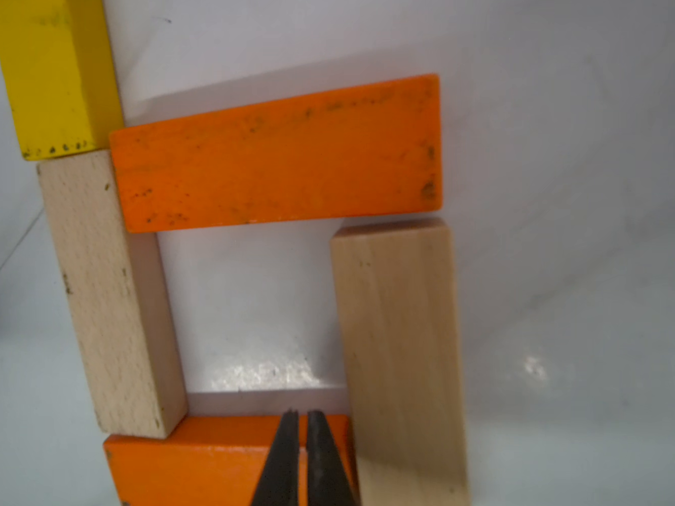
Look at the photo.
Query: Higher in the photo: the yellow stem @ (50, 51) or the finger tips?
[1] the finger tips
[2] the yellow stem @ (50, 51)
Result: [2]
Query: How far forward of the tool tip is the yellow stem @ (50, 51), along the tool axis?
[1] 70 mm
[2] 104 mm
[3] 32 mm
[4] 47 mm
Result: [4]
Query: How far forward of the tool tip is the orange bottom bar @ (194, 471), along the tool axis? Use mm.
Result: 8 mm.
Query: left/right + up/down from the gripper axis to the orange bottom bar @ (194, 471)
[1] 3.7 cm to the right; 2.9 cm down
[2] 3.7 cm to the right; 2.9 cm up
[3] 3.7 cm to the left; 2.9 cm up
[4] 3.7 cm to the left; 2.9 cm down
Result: [4]
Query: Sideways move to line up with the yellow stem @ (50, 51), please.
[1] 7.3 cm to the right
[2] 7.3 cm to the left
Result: [2]
